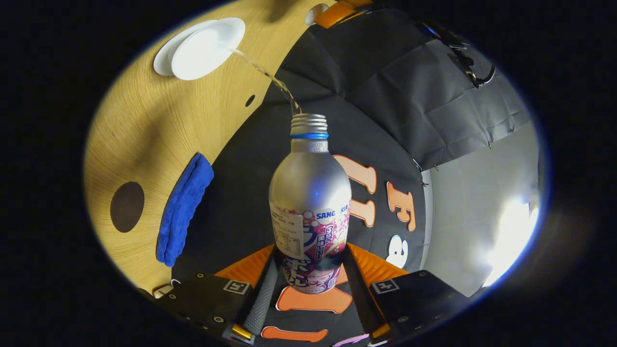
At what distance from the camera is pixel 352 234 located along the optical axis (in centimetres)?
52.0

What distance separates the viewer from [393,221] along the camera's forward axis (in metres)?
0.659

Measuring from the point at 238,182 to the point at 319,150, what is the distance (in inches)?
16.22

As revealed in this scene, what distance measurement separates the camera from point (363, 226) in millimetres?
557

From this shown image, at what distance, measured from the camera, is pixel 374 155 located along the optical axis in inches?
27.78

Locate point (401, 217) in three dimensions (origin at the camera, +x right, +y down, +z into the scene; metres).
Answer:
(0.498, 0.249, 0.703)

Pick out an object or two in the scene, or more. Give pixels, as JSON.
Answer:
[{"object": "water bottle", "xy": [310, 193]}]

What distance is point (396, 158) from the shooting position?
77.8 centimetres

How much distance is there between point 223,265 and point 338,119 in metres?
0.772

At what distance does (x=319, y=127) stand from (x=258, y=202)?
15.95 inches

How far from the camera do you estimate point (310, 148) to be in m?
0.096

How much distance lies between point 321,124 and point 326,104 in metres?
0.639

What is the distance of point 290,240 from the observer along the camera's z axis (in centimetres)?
9.3

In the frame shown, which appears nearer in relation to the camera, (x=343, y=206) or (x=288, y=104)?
(x=343, y=206)

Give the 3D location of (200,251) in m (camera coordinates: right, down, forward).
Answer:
(-0.322, 0.250, 0.314)

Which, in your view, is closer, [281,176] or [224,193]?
[281,176]

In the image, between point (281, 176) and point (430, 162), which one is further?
point (430, 162)

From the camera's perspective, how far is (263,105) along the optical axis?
0.555 metres
